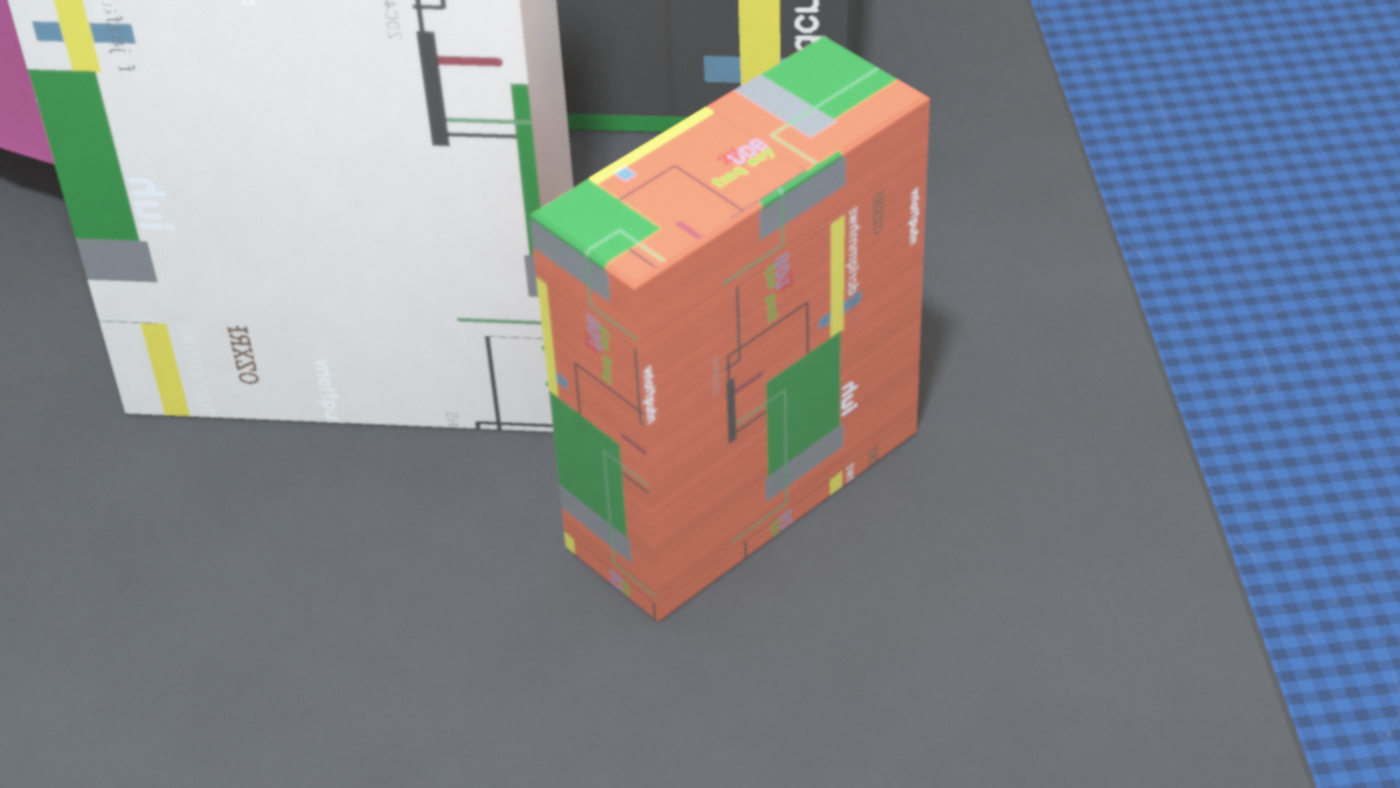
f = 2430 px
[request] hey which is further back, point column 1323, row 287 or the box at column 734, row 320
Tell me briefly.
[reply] point column 1323, row 287
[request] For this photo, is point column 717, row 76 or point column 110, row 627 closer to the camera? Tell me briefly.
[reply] Point column 110, row 627 is nearer the lens.
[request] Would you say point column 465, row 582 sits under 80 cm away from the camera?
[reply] Yes
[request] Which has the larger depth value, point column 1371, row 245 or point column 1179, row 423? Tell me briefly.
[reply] Point column 1371, row 245.
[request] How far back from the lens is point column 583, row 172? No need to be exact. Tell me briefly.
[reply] About 58 cm.
